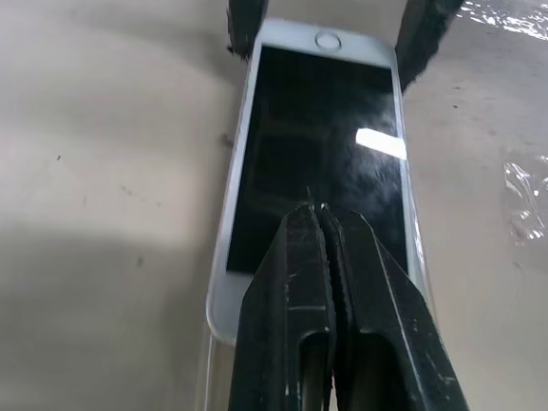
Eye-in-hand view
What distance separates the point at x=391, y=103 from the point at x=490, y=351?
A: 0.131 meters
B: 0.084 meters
B
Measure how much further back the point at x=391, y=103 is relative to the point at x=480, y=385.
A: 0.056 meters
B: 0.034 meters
B
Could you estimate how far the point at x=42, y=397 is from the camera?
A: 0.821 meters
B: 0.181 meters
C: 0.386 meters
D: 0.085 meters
D
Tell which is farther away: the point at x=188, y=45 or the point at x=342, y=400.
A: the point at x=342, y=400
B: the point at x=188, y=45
B
